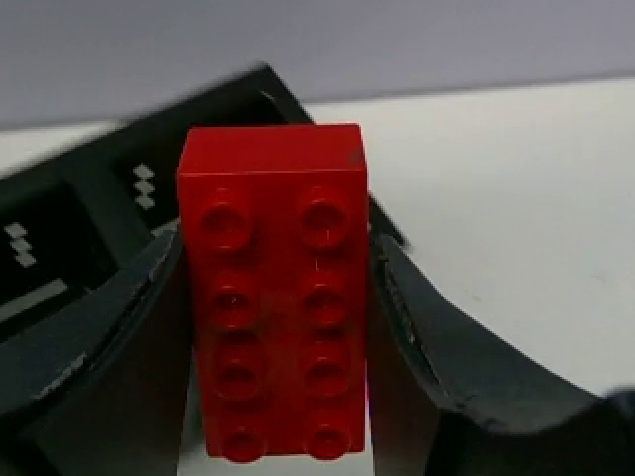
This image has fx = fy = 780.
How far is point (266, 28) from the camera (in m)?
0.444
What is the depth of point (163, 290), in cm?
11.4
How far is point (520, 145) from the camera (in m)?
0.514
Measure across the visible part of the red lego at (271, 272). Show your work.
Actual size: about 6.3 cm
Opposite edges: (271, 127), (271, 453)
Size in pixels = 453 - 127 = 326 px
